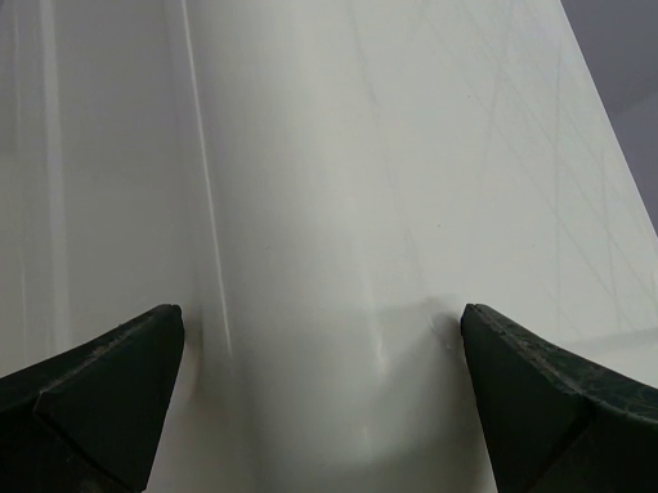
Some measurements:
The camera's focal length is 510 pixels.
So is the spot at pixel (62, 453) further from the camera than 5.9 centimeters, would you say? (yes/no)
yes

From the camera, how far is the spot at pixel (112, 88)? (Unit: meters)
0.217 meters

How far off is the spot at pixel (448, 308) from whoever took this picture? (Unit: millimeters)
157 millimeters

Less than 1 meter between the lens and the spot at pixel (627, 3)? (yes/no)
yes

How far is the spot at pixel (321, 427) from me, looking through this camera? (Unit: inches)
4.9 inches

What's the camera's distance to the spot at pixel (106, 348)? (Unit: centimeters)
10.7 centimeters

